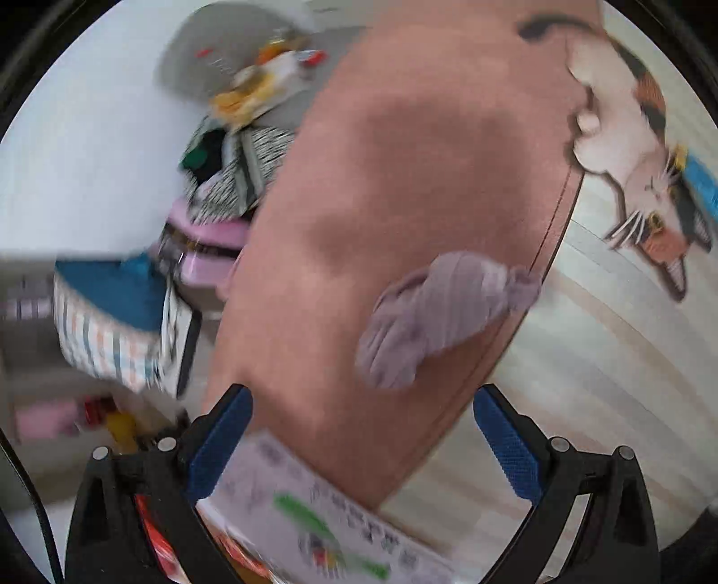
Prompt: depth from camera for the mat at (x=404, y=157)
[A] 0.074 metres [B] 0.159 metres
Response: [B]

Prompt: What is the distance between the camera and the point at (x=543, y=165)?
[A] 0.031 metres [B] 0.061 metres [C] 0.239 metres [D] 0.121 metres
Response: [D]

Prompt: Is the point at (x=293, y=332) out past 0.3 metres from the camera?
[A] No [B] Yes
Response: [A]

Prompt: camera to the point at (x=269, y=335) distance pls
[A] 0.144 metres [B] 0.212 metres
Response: [B]

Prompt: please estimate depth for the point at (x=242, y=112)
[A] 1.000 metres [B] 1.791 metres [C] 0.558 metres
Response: [C]

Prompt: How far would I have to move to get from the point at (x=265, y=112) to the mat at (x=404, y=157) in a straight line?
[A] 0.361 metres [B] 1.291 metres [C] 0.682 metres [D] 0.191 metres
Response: [C]

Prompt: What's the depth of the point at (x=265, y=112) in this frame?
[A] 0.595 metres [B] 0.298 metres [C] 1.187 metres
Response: [A]

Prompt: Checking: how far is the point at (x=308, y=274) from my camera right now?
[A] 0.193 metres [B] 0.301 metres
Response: [A]

